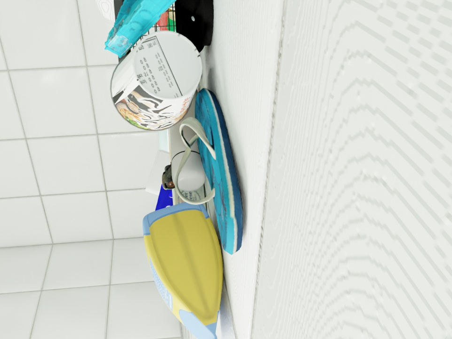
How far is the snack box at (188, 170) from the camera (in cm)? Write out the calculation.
Edge pixels: (187, 127), (194, 202)
Physical span parallel to the image plane ≈ 14.5 cm
Apparent span = √((194 - 187)² + (202 - 127)²) = 75 px
Focal length ≈ 430 px
Distance from the camera = focal length · physical span / apparent span = 430 · 14.5 / 75 = 83.1 cm
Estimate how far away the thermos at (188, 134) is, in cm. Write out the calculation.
Edge pixels: (191, 100), (191, 191)
Physical span parallel to the image plane ≈ 14.9 cm
Apparent span = 191 - 100 = 91 px
Distance from the camera = focal length · physical span / apparent span = 430 · 14.9 / 91 = 70.4 cm
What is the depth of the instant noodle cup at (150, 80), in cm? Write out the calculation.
Edge pixels: (157, 31), (157, 130)
Physical span parallel to the image plane ≈ 13.3 cm
Apparent span = 130 - 31 = 99 px
Distance from the camera = focal length · physical span / apparent span = 430 · 13.3 / 99 = 57.8 cm
